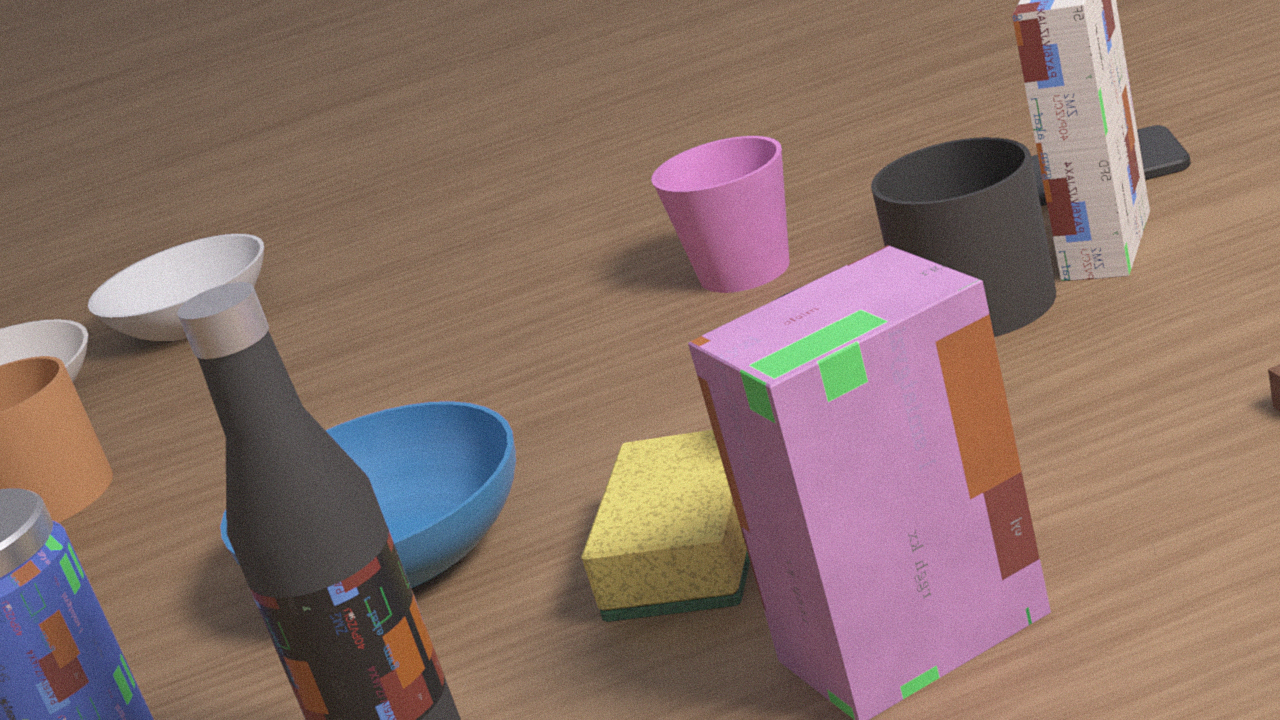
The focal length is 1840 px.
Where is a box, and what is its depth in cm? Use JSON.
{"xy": [1084, 133], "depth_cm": 99.9}
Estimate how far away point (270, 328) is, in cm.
131.8
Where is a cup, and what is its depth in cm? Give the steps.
Pixel: (731, 213)
Endpoints: (673, 226), (784, 204)
Apparent size = sqrt((784 - 673)^2 + (226 - 204)^2) = 113 px
True size: about 7.0 cm
Distance from the camera = focal length * true size / apparent size = 1840 * 7.0 / 113 = 114.0 cm
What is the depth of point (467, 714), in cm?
82.2
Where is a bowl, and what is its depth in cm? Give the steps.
Pixel: (174, 284)
Endpoints: (110, 326), (263, 249)
Apparent size = sqrt((263 - 110)^2 + (326 - 249)^2) = 171 px
True size: about 13.1 cm
Distance from the camera = focal length * true size / apparent size = 1840 * 13.1 / 171 = 141.0 cm
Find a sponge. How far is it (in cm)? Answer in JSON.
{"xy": [666, 532], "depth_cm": 84.1}
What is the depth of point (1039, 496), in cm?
85.6
